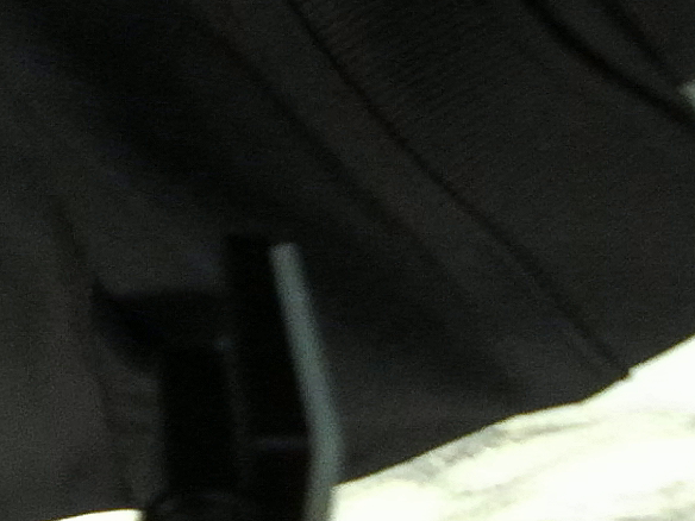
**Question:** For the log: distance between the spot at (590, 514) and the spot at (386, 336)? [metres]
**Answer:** ~0.056 m

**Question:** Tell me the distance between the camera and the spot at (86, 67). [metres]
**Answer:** ~0.189 m

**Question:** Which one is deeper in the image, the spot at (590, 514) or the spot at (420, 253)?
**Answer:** The spot at (590, 514)

